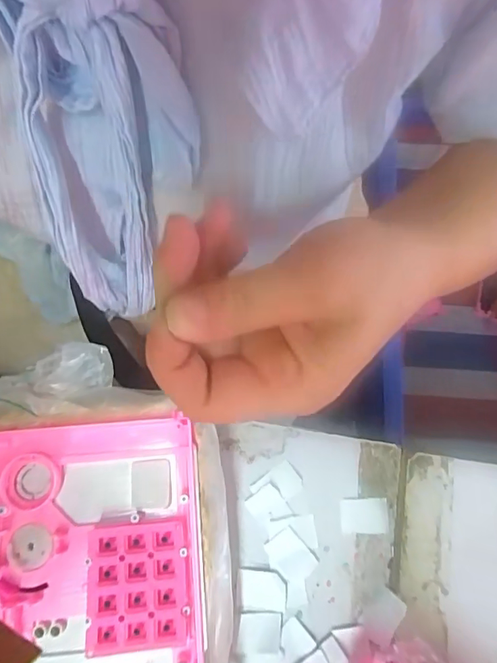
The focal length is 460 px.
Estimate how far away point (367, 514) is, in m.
0.287
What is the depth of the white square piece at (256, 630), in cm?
26.8
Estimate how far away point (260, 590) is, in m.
0.273
